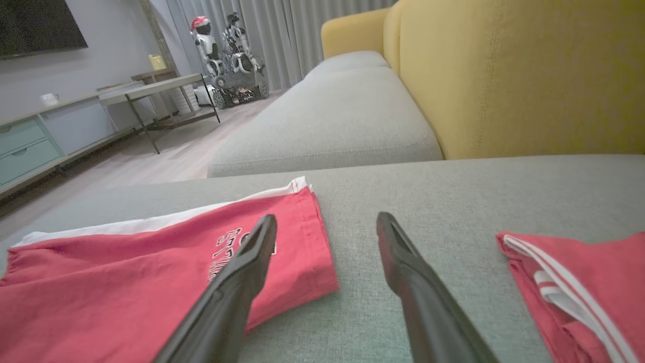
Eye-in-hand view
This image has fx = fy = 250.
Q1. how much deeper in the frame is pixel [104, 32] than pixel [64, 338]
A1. The depth offset of pixel [104, 32] relative to pixel [64, 338] is 2.13 meters.

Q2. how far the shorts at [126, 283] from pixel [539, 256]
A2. Between the shorts at [126, 283] and pixel [539, 256], the distance is 0.29 meters.

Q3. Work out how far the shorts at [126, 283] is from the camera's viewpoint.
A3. Relative to the camera, the shorts at [126, 283] sit at a depth of 0.19 meters.

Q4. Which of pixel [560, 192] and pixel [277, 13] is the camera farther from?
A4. Of pixel [560, 192] and pixel [277, 13], the one sitting further away is pixel [277, 13].

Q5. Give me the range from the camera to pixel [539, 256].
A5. The z-distance from the camera to pixel [539, 256] is 0.15 meters.

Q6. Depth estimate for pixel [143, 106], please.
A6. The z-distance from the camera to pixel [143, 106] is 2.45 meters.

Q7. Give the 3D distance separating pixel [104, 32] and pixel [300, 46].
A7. The distance of pixel [104, 32] from pixel [300, 46] is about 2.09 meters.

